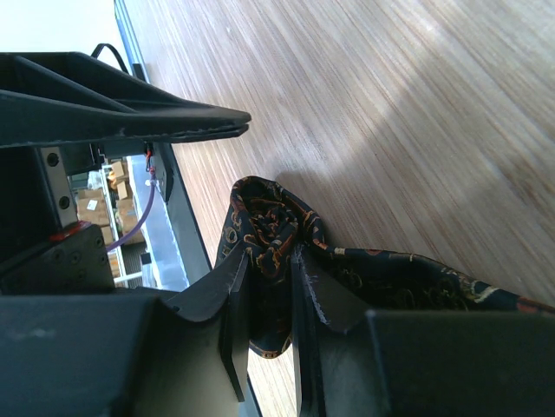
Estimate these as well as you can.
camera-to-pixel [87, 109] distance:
10 centimetres
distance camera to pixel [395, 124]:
10 centimetres
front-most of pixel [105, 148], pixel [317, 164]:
pixel [317, 164]
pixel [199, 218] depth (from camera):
33 centimetres
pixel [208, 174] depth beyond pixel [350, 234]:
15 centimetres
